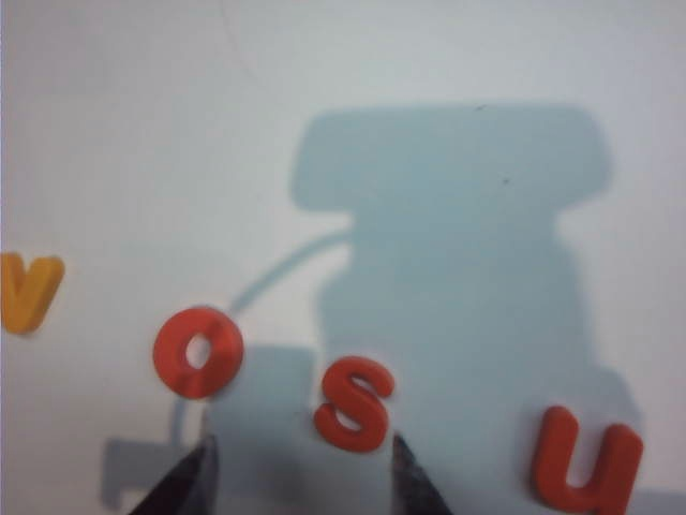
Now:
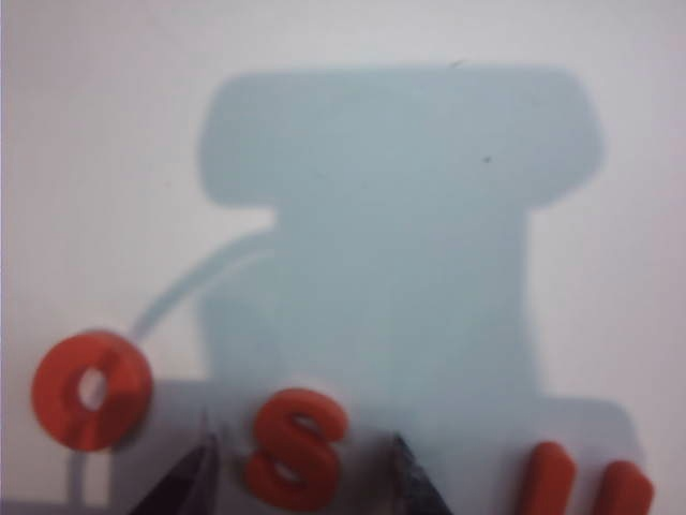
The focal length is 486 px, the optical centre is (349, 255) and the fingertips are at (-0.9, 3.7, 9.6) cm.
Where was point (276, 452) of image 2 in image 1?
[339, 405]
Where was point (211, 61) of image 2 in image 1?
[297, 102]
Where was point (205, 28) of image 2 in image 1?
[291, 76]
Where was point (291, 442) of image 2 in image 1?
[351, 396]
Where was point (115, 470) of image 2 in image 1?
[209, 416]
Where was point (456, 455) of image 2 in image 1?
[481, 414]
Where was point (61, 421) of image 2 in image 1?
[173, 374]
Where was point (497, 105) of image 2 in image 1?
[516, 137]
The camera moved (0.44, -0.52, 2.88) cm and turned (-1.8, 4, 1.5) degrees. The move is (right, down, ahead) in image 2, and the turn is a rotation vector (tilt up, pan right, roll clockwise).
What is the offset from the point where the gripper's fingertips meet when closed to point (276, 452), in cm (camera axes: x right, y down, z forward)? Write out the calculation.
In image 1: (339, 405)
Lens distortion: small
Corrected for the turn = (339, 405) rotated by (1.8, -4, -1.5) degrees = (309, 390)
Shift in y = 390 − 452 = -62 px
Pixels from centre = 390 − 255 = 135 px
Depth = (focal length × move down − pixels from centre × move ahead) / shift = (486 × (-0.52) − 135 × 2.88) / (-62) = (-252.72 − 388.8) / (-62) = -641.52 / (-62) = 10.3 cm
Right of the camera = (x − centre x) × depth / focal length = (276 − 349) × 10.3 / 486 = -1.5 cm
Down from the camera = (y − centre y) × depth / focal length = (452 − 255) × 10.3 / 486 = 4.2 cm
From the fingertips = (right, down, depth) − fingertips = (-1.5, 4.2, 10.3) − (-0.9, 3.7, 9.6) = (-0.6, 0.5, 0.7) cm
Between the fingers? yes
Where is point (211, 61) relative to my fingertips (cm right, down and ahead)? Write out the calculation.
In image 1: (297, 102)
Lens distortion: small
Corrected for the turn = (297, 102) rotated by (1.8, -4, -1.5) degrees = (257, 85)
Shift in x = 257 − 211 = 46 px
Pixels from centre = 257 − 349 = -92 px
Depth = (focal length × move right − pixels from centre × move ahead) / shift = (486 × 0.44 − (-92) × 2.88) / 46 = (213.84 − (-264.96)) / 46 = 478.8 / 46 = 10.4 cm
Right of the camera = (x − centre x) × depth / focal length = (211 − 349) × 10.4 / 486 = -3.0 cm
Down from the camera = (y − centre y) × depth / focal length = (61 − 255) × 10.4 / 486 = -4.2 cm
From the fingertips = (right, down, depth) − fingertips = (-3.0, -4.2, 10.4) − (-0.9, 3.7, 9.6) = (-2.1, -7.9, 0.8) cm
Between the fingers? no
